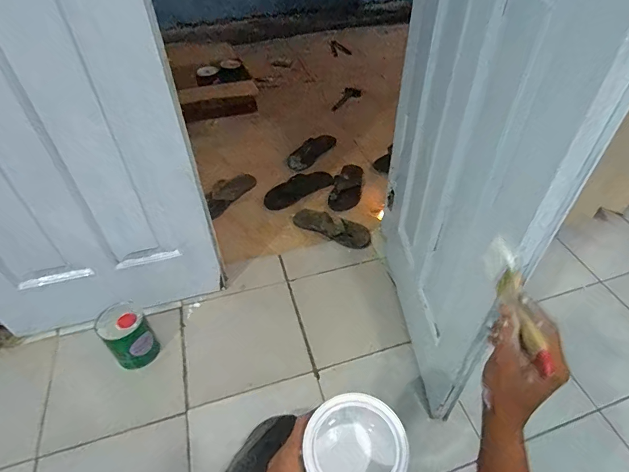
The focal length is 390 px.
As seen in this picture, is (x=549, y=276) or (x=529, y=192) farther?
(x=549, y=276)

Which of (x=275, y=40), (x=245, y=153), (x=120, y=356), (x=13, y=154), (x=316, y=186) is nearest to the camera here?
(x=120, y=356)

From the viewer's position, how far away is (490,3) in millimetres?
516

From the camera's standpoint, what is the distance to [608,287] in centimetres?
112.9

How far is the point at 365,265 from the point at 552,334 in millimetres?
816

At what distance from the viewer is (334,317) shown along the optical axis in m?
1.09

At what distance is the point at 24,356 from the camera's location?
1.04 metres

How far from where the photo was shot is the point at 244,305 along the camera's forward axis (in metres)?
1.13

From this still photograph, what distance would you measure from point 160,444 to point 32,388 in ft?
1.19

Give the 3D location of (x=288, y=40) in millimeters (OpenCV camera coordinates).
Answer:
(-152, -1231, 2499)

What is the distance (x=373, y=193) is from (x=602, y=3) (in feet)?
3.73

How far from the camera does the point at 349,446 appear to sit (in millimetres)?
469

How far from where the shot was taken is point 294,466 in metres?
0.41

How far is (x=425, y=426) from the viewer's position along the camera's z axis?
859 millimetres

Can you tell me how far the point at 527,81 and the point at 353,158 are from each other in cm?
124.8

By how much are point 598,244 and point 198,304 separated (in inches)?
48.74

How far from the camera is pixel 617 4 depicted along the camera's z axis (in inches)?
11.98

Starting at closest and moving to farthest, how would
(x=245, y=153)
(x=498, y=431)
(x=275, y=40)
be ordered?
(x=498, y=431)
(x=245, y=153)
(x=275, y=40)

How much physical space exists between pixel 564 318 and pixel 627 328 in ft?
0.56

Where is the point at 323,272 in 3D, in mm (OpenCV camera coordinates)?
(30, 112, 1197)

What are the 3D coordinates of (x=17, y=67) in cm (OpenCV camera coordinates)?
(-58.2, -33.2, 82.3)

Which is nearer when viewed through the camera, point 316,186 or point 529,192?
point 529,192

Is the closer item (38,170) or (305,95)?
(38,170)
